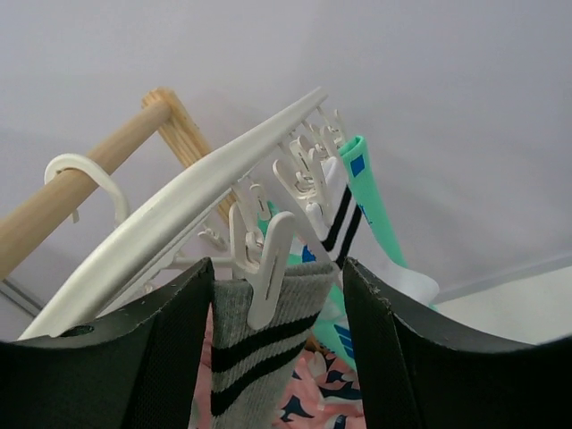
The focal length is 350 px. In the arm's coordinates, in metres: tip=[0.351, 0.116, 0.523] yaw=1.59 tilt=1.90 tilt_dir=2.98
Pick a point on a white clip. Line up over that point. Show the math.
White clip: pixel (268, 264)
Where the gripper would land: (277, 264)
Offset right in the picture ≈ 0.000 m
Offset up in the picture ≈ -0.006 m
Picture right, in the arm's axes = (cos(yaw), sin(yaw)) = (cos(1.59), sin(1.59)) = (-0.019, 1.000)
Picture up, in the arm's axes = (-sin(yaw), cos(yaw)) = (-1.000, -0.019)
Move = offset right · picture right + offset up · picture up = 0.000 · (-0.019, 1.000) + (-0.006) · (-1.000, -0.019) = (0.006, 0.000) m
Goal = tip + move = (0.351, 0.116) + (0.006, 0.000) = (0.357, 0.116) m
Length of the move = √(0.006² + 0.000²) = 0.006 m
Already lined up (within 0.02 m)? 0.006 < 0.02, so yes
